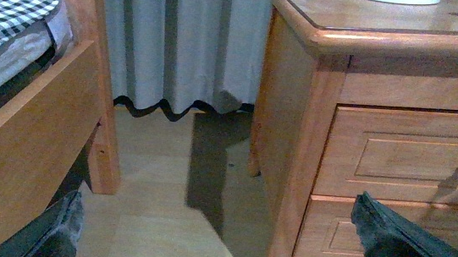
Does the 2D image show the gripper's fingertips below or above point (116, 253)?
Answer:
above
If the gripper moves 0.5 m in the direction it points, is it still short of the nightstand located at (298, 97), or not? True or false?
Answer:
false
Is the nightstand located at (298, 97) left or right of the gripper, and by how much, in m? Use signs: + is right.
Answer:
0.141
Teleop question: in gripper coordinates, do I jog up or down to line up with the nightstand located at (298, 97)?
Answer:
down
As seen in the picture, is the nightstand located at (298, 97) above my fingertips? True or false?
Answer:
true
